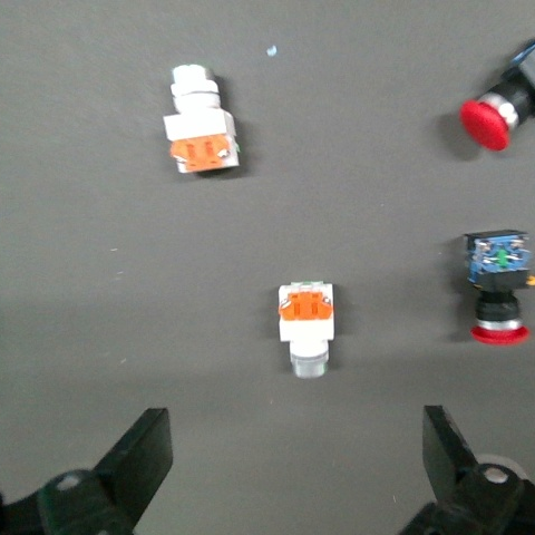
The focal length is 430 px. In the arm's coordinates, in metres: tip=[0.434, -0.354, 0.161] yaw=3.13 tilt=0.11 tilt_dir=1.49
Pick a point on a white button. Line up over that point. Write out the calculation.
White button: pixel (305, 323)
Where the gripper would land: (311, 327)
Offset right in the image ~ -0.003 m
Offset up in the image ~ 0.003 m
Image right, in the arm's axes = (cos(yaw), sin(yaw)) = (cos(3.13), sin(3.13)) = (-1.000, 0.012)
Image up, in the arm's axes = (-sin(yaw), cos(yaw)) = (-0.012, -1.000)
Move = offset right * image right + offset up * image up = -0.003 * (-1.000, 0.012) + 0.003 * (-0.012, -1.000) = (0.003, -0.003) m
New position = tip + move = (0.434, -0.354) + (0.003, -0.003) = (0.437, -0.357) m
Distance to move = sqrt(0.003**2 + (-0.003)**2) = 0.004 m
Already lined up (within 0.02 m)? 0.004 < 0.02, so yes
